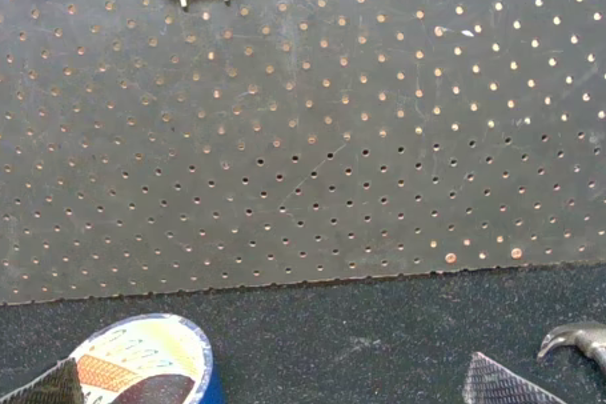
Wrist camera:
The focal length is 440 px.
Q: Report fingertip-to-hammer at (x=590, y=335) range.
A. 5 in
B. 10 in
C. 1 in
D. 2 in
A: B. 10 in
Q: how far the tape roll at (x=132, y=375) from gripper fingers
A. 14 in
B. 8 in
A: B. 8 in
